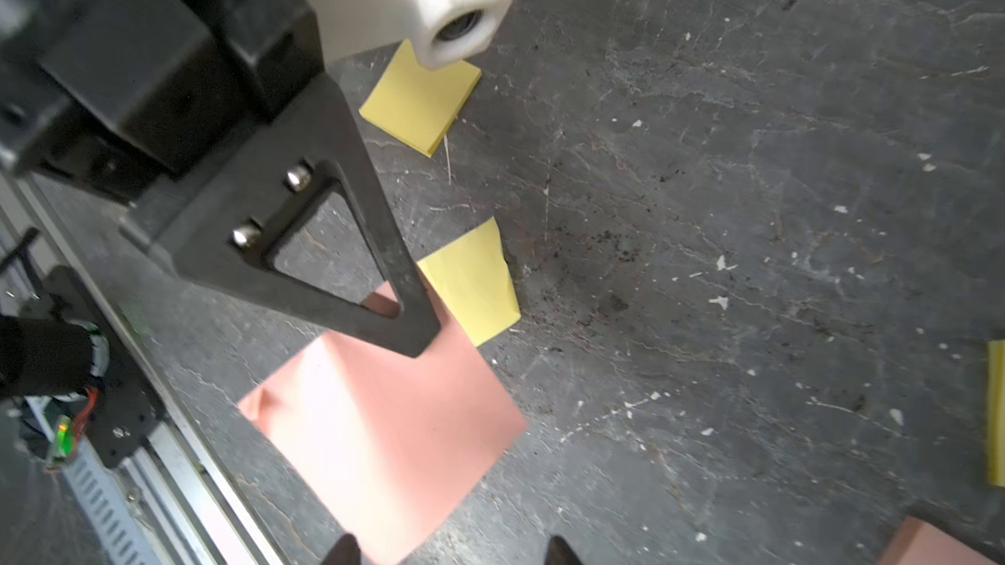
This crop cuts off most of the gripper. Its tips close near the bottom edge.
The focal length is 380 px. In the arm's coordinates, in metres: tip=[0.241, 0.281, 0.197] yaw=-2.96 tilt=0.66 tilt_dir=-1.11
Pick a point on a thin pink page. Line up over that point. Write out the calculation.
Thin pink page: pixel (390, 428)
Spot straight below the gripper: (511, 454)
Gap right in the image: about -0.032 m
Gap up in the image: about 0.026 m
Image right, in the arm's axes = (cos(yaw), sin(yaw)) = (cos(-2.96), sin(-2.96)) = (-0.984, -0.181)
Image up, in the arm's axes = (-sin(yaw), cos(yaw)) = (0.181, -0.984)
Move = gap right * image right + gap up * image up = -0.032 * (-0.984, -0.181) + 0.026 * (0.181, -0.984) = (0.036, -0.020) m
Goal = tip + move = (0.241, 0.281) + (0.036, -0.020) = (0.277, 0.261) m
Length of the move = sqrt(0.036^2 + (-0.020)^2) = 0.041 m
Lined up before the move (within 0.02 m)? 0.041 >= 0.02, so no
